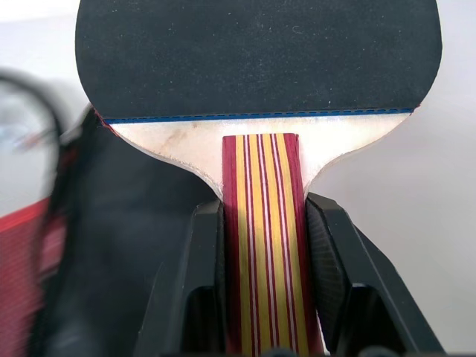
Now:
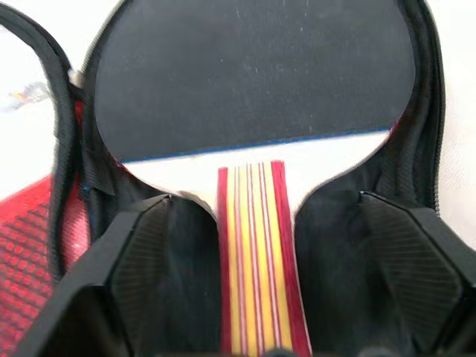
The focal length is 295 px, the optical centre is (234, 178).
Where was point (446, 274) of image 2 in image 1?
on the gripper
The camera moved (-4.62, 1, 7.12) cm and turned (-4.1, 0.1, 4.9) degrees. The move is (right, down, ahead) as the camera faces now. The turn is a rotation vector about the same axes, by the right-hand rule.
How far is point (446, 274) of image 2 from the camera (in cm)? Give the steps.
Match in image 1: it moves with the camera, so can't triangulate
Depth by eye ≈ 6.3 cm
